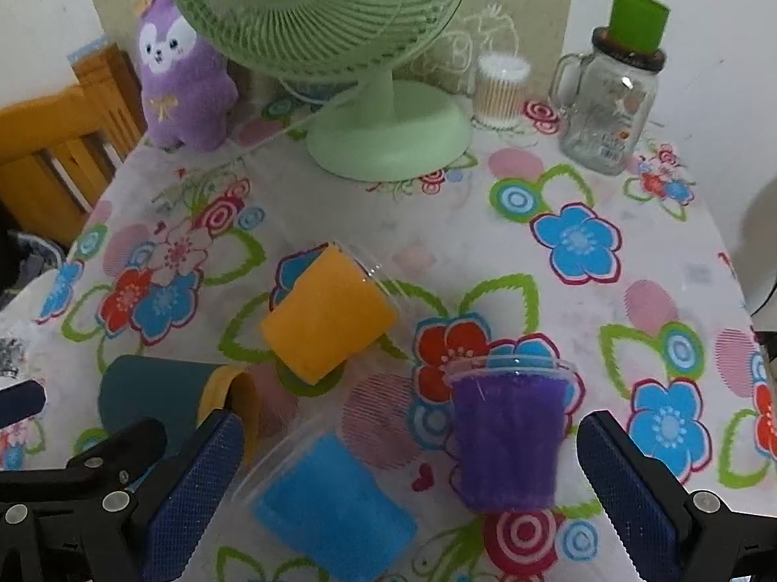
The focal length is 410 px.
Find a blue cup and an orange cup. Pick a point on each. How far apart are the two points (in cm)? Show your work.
Blue cup: at (334, 508), depth ≈ 17.4 cm
Orange cup: at (327, 315), depth ≈ 23.6 cm
Gap in the image plane ≈ 9.0 cm
Depth gap = 23.6 - 17.4 = 6.2 cm
Straight-line distance = √(gap in the image plane² + depth gap²) = √(9.0² + 6.2²) = 10.9 cm
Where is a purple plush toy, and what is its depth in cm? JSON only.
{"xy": [181, 77], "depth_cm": 34.7}
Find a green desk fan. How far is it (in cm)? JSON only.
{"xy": [346, 10], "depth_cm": 20.4}
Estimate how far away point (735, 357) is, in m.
0.266
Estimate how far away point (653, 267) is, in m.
0.316
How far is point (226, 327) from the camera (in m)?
0.296
